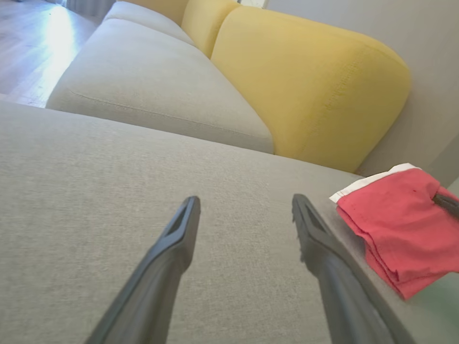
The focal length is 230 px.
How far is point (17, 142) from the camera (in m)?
0.231
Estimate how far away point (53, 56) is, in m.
1.372
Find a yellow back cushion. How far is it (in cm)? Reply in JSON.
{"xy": [207, 12], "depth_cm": 160.0}
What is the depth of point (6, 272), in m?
0.140
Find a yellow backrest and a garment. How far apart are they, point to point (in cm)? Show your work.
Yellow backrest: pixel (319, 78), depth ≈ 63.3 cm
Garment: pixel (423, 246), depth ≈ 27.4 cm
Gap in the image plane ≈ 36.3 cm
Depth gap = 63.3 − 27.4 = 35.9 cm
Total distance = √(gap in the image plane² + depth gap²) = √(36.3² + 35.9²) = 51.1 cm
